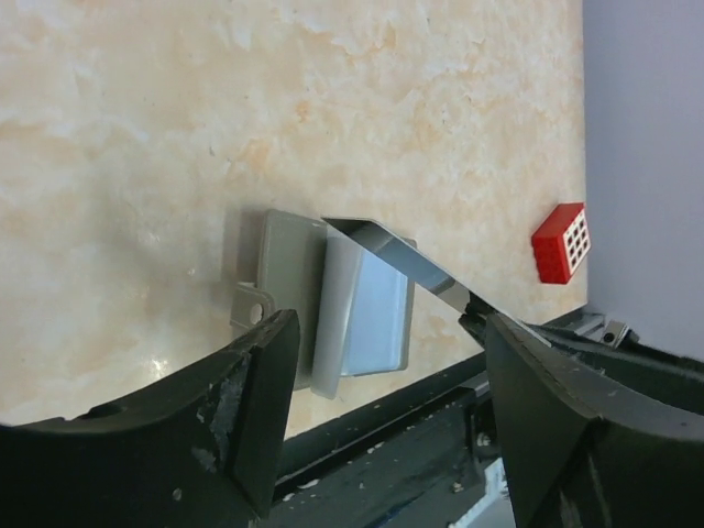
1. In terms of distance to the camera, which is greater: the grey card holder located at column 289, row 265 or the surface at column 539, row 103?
The surface at column 539, row 103
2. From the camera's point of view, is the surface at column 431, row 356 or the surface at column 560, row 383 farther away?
The surface at column 431, row 356
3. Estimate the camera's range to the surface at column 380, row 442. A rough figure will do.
0.37 m
